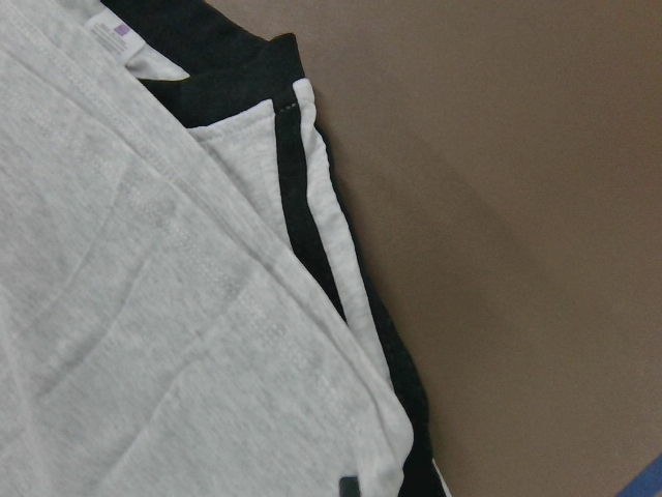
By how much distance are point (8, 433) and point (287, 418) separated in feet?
0.431

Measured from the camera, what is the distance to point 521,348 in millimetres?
193

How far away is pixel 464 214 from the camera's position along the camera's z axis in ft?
0.645

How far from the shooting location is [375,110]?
0.658 ft

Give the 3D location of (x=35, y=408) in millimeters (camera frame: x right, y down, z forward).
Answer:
(-137, 75, 220)

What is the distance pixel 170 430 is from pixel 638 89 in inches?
9.62

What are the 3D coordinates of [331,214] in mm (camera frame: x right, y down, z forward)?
(0, -14, 207)

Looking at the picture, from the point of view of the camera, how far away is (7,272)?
22.6cm

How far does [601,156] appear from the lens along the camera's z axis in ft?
0.634

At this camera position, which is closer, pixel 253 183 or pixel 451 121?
pixel 451 121

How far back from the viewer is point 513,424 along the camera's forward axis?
192 mm

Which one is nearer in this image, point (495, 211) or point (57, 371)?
point (495, 211)

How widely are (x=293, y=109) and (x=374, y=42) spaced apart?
4.4 centimetres

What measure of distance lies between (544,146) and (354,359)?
117 mm

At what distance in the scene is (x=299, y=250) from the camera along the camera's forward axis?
0.701ft

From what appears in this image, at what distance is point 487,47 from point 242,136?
11.3cm

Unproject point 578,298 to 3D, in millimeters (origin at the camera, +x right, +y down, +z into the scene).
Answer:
(99, 21, 192)

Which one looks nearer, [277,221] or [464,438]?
[464,438]

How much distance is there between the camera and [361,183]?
200 mm

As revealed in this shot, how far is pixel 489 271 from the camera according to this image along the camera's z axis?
19.5 cm

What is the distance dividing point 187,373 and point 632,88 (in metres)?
0.222
